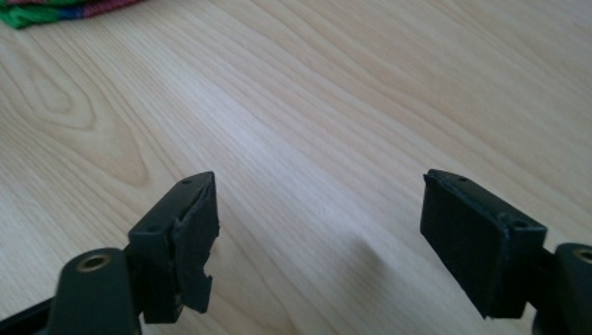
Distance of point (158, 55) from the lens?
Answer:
As far as I can tell, point (158, 55) is 154 mm from the camera.
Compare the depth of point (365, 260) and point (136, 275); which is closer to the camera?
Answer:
Of point (365, 260) and point (136, 275), the lower depth value goes to point (136, 275).
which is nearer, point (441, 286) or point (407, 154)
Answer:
Of the two, point (441, 286) and point (407, 154), the one nearest the camera is point (441, 286).
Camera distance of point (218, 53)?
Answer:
The image puts point (218, 53) at a depth of 159 mm.
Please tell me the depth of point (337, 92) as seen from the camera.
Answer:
The z-distance from the camera to point (337, 92) is 157 mm.
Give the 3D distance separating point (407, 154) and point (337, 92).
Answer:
Measured point to point, point (407, 154) and point (337, 92) are 47 mm apart.
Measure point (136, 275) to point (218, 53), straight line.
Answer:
The distance separating point (136, 275) and point (218, 53) is roughly 128 mm.
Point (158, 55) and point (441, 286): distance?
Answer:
Point (158, 55) and point (441, 286) are 168 mm apart.
